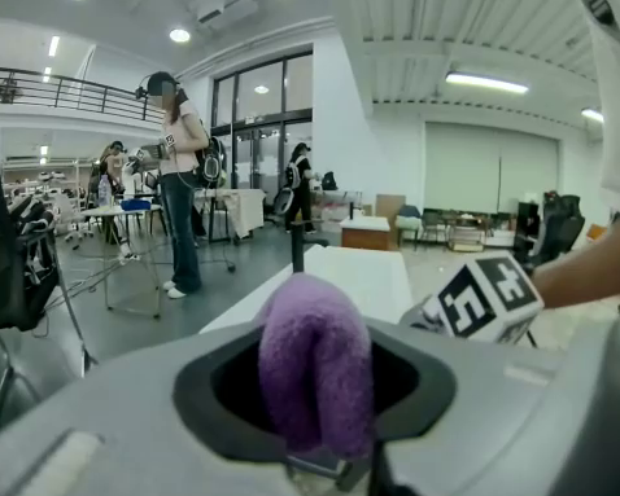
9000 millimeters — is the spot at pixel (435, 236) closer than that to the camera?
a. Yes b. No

a

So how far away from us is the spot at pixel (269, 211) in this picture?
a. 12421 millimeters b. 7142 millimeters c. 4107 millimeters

c

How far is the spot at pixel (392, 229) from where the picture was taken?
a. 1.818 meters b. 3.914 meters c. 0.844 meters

b

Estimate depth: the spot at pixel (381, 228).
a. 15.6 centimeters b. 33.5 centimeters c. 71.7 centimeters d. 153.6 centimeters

d

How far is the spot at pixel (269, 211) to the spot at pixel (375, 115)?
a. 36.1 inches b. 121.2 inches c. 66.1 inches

b

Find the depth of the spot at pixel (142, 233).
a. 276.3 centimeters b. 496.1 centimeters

a

